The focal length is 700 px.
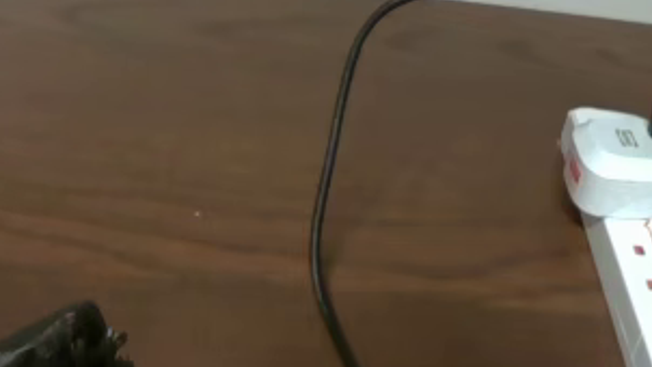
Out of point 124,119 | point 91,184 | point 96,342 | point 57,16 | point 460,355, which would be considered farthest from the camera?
point 57,16

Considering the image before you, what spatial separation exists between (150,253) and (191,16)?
256 millimetres

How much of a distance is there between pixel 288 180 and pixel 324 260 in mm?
63

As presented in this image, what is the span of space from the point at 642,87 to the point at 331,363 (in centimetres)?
32.8

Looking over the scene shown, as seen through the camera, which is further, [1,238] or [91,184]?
[91,184]

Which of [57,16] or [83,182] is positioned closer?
[83,182]

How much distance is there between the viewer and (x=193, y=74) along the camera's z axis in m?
0.474

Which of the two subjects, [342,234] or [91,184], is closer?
[342,234]

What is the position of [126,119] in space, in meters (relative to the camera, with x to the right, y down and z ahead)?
(-0.113, -0.038, 0.431)

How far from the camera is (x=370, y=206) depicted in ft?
1.227

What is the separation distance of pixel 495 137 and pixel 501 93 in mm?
58

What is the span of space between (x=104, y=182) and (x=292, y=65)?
159mm

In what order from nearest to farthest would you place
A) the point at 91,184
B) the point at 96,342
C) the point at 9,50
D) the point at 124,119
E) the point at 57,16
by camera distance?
the point at 96,342 → the point at 91,184 → the point at 124,119 → the point at 9,50 → the point at 57,16

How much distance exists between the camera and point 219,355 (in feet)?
0.985

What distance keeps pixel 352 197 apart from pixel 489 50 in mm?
210

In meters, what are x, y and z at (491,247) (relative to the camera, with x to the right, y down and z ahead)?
(0.084, 0.032, 0.350)

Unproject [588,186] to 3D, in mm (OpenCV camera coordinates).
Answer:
(129, 2, 333)

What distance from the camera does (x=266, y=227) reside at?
359mm

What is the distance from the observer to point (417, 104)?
1.489 feet

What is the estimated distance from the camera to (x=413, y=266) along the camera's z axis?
0.339 meters

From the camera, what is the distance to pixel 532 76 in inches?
19.38

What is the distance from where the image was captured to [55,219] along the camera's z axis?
0.363 metres

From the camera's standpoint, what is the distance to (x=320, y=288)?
1.067 feet
